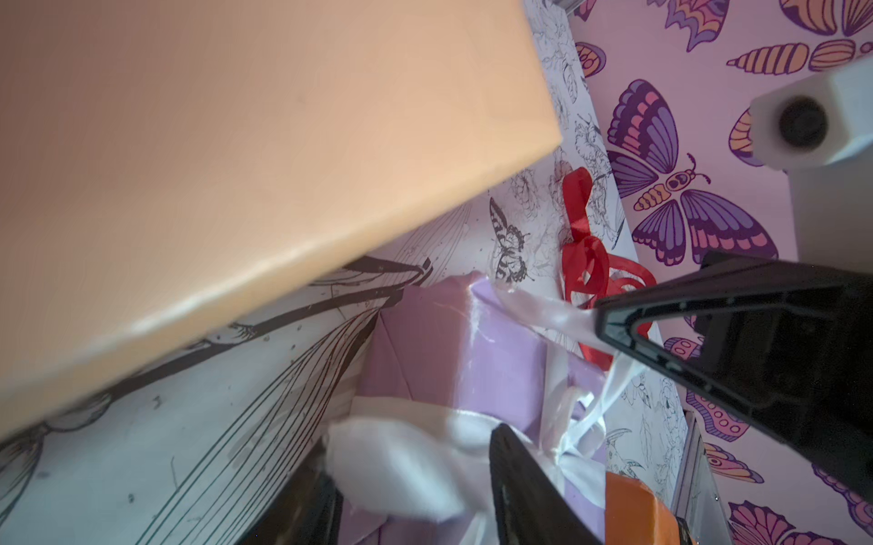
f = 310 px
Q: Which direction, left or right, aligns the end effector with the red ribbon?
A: Right.
